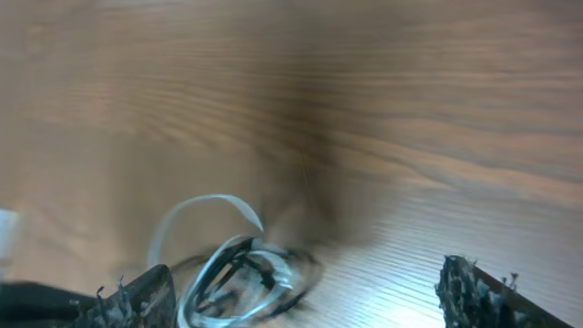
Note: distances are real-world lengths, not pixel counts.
What is the Euclidean distance between the spot at (84, 326) and the spot at (177, 198)?
Answer:
Straight line: 0.424 m.
So how far is the spot at (396, 237) from the spot at (48, 0)?
Answer:
0.917 m
Measure the straight-line distance from the spot at (314, 288) to the spot at (565, 116).
Answer:
0.243 m
how about the spot at (565, 116), is it farther than 0.5 m from the camera
Answer:
Nope
Which sits further from the lens, the spot at (84, 326) or the spot at (48, 0)?
Answer:
It would be the spot at (48, 0).
How far is the spot at (314, 288) from me, looking through this camera?
Answer:
Close to 0.336 m.
am i right that the spot at (384, 34) is further from camera than the spot at (177, 198)
Answer:
Nope
